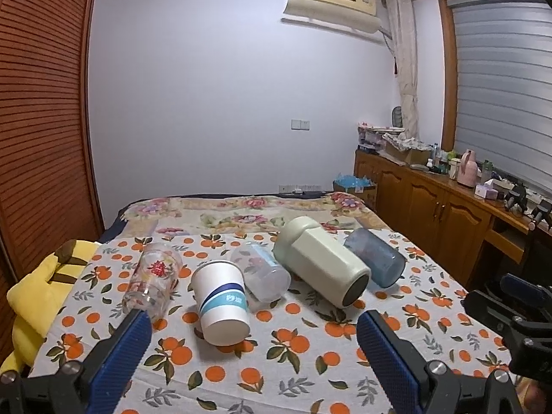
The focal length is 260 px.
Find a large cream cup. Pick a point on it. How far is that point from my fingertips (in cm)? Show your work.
Where the fingertips would meet: at (254, 306), depth ≈ 13.1 cm
Large cream cup: at (320, 267), depth ≈ 33.6 cm
Forward = object depth - fingertip depth = 33.6 - 13.1 = 20.5 cm
Right of the fingertips ≈ 8.6 cm
Down from the fingertips ≈ 0.3 cm
Distance = √(forward² + right² + down²) = √(20.5² + 8.6² + 0.3²) = 22.2 cm
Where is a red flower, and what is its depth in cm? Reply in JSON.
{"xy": [157, 267], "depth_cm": 32.2}
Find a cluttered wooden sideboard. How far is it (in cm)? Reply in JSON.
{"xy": [447, 212], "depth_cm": 129.4}
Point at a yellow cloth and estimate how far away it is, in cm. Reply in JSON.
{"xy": [41, 292], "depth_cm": 41.2}
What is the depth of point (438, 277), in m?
0.410
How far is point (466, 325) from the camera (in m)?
0.291
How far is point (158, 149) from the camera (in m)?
2.053
